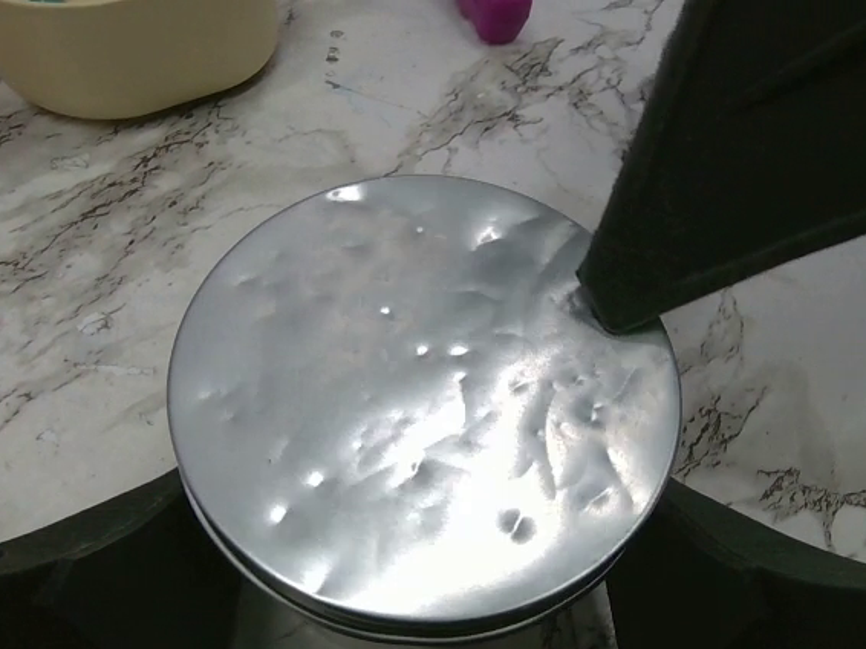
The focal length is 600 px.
Which has the larger depth value, the beige bowl at 98,60 or the dented silver lid at 413,435?
the beige bowl

Before I pick it up, is the dented silver lid at 413,435 wider than 100 mm?
nope

